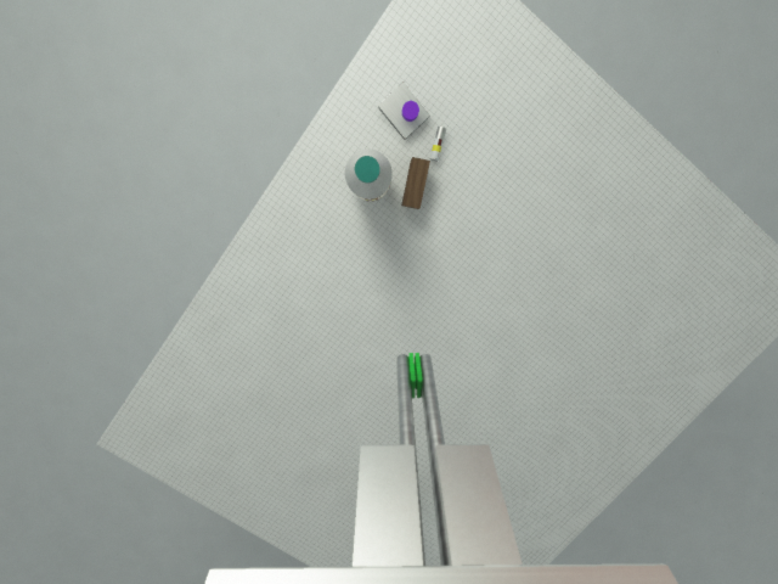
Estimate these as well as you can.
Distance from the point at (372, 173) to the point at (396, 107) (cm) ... 19.9 centimeters
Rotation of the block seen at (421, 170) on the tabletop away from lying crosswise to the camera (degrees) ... 79 degrees
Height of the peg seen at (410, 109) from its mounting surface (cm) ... 1.5 centimeters
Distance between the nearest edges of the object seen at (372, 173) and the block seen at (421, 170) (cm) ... 2.6 centimeters
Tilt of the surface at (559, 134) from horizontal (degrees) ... 0 degrees
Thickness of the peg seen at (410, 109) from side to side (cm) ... 2.6 centimeters
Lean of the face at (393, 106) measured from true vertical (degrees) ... 90 degrees
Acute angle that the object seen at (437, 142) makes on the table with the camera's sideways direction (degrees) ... 76 degrees
